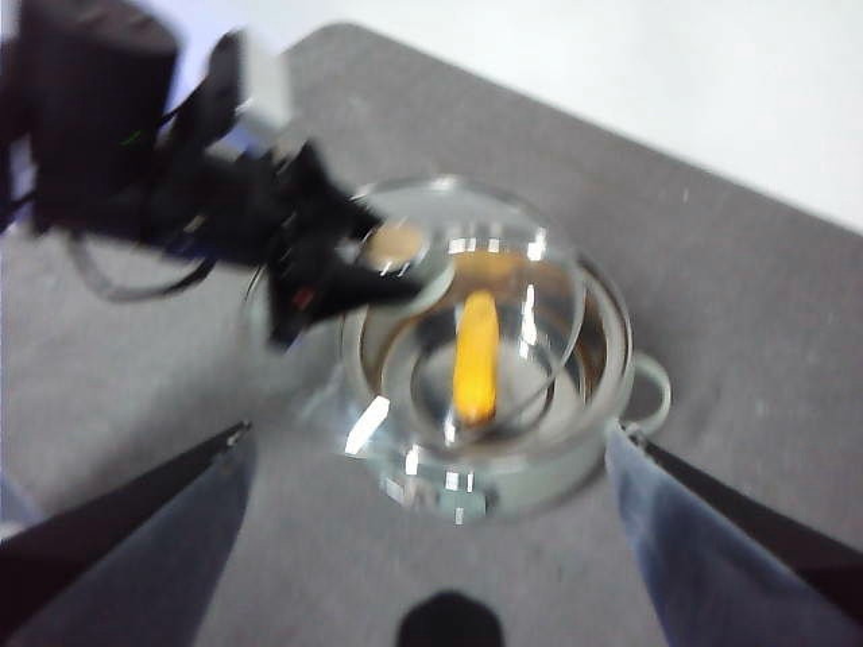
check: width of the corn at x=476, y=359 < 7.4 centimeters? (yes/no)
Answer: yes
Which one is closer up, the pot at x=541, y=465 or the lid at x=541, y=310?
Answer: pot
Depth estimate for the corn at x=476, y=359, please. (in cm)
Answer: 53.0
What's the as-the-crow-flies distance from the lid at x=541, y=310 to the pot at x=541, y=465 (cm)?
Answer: 17.1
